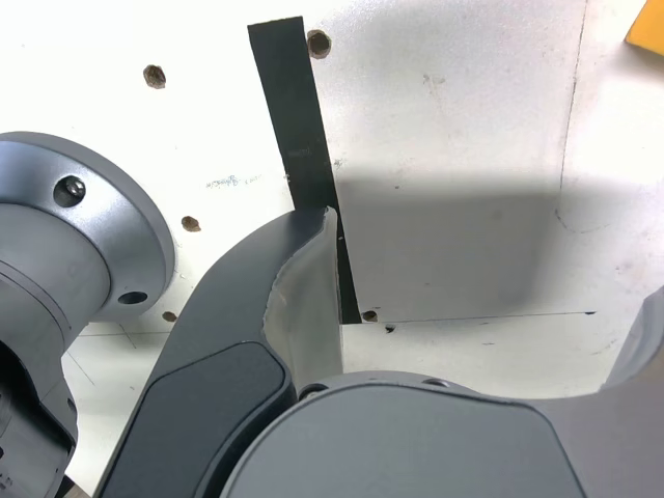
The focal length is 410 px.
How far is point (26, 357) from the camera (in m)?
0.138
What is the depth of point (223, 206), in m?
0.186
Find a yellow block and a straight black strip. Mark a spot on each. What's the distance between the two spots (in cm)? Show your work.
Yellow block: pixel (646, 33), depth ≈ 13.0 cm
Straight black strip: pixel (280, 49), depth ≈ 14.4 cm
Gap across the image ≈ 12.0 cm
Depth gap = 14.4 − 13.0 = 1.4 cm
Distance = √(gap across the image² + depth gap²) = √(12.0² + 1.4²) = 12.1 cm
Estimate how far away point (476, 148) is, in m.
0.159
